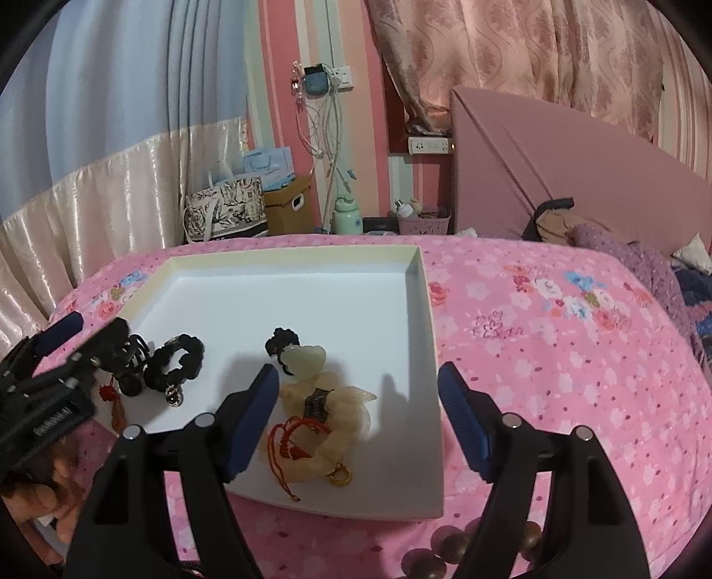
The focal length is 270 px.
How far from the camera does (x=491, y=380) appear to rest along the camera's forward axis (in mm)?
171

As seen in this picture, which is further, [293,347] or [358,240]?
[358,240]

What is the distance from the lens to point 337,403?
5.85 inches

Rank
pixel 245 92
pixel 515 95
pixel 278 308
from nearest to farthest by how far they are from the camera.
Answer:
pixel 278 308, pixel 515 95, pixel 245 92

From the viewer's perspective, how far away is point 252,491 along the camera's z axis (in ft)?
0.404

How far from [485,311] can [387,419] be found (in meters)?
0.129

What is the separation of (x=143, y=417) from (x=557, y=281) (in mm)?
423

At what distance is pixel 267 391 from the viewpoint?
9.8 cm

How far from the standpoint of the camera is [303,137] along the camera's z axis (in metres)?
0.901

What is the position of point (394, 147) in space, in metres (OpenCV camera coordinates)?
(0.136, -0.521, 0.881)

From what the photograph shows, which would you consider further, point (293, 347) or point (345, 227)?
point (345, 227)

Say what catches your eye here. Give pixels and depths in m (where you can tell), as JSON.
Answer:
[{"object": "pale jade pendant", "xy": [307, 359], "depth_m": 0.193}, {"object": "cream scrunchie", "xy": [343, 428], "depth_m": 0.134}, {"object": "floral bedspread", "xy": [556, 356], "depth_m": 0.169}, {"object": "gold ring", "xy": [341, 478]}]

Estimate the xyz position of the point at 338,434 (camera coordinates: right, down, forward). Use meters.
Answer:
(-0.009, 0.074, 0.130)

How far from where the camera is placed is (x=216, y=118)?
0.750 meters

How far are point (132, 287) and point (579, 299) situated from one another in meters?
0.579

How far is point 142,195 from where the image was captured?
470 mm

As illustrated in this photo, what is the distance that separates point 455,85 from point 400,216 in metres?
0.537

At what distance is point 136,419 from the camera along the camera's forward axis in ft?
0.514
